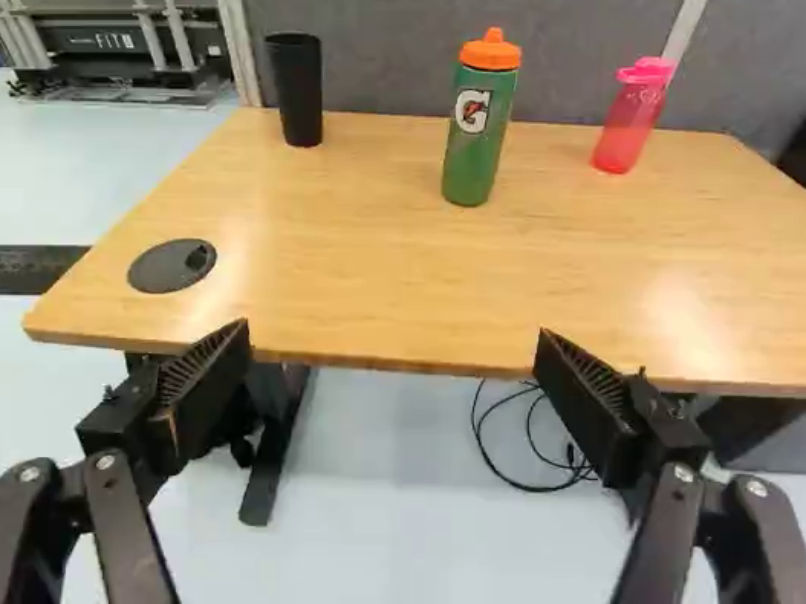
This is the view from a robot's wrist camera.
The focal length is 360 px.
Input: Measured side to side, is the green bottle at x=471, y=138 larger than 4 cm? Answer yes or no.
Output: yes
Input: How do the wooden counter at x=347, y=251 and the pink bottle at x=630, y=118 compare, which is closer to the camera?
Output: the wooden counter
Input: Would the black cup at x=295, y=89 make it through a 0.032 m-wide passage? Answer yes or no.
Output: no
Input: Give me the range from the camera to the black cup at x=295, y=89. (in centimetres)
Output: 57 cm
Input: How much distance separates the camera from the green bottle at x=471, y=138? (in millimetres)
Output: 452 mm
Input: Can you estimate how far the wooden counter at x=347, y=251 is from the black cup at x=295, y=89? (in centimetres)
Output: 31 cm
